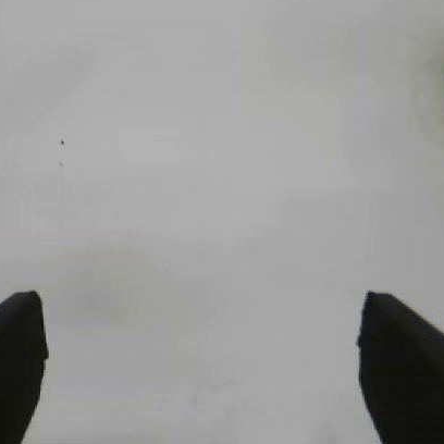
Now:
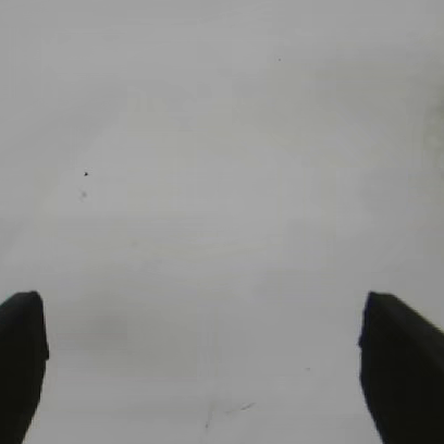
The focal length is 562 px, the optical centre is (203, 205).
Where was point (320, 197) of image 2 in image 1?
[306, 162]
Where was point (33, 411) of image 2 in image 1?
on the gripper
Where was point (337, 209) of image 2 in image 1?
[324, 174]
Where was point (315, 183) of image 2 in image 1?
[300, 147]
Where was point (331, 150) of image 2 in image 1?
[317, 112]
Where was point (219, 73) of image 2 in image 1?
[198, 31]
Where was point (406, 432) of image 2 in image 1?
on the gripper
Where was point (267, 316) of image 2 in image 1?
[254, 287]
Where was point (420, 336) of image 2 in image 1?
on the gripper
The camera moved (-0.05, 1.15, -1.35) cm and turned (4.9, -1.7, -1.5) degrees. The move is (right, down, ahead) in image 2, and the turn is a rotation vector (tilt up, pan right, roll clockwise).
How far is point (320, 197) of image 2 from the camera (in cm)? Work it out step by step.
Match in image 1: (306, 162)
Lens distortion: small
Without the rotation = (306, 162) rotated by (-4.9, 1.7, 1.5) degrees = (324, 213)
Disparity in y = 213 − 197 = 16 px
Pixels from centre = 213 − 205 = 8 px
Depth = (focal length × move down − pixels from centre × move ahead) / disparity = (562 × 1.15 − 8 × (-1.35)) / 16 = (646.3 − (-10.8)) / 16 = 657.1 / 16 = 41.1 cm
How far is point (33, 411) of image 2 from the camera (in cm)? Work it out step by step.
Match in image 1: it moves with the camera, so can't triangulate
Depth ≈ 11.7 cm
